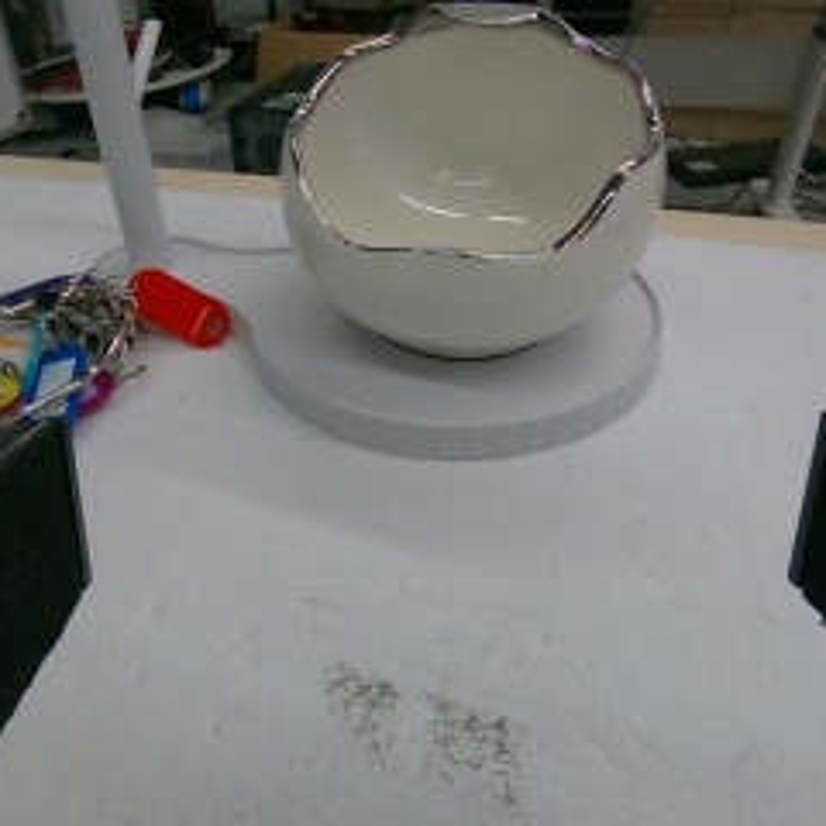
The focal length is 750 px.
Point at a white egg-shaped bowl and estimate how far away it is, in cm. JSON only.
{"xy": [473, 191], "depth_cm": 31.3}
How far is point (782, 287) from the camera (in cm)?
33.6
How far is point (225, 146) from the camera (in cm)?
251.6
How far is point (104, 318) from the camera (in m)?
0.30
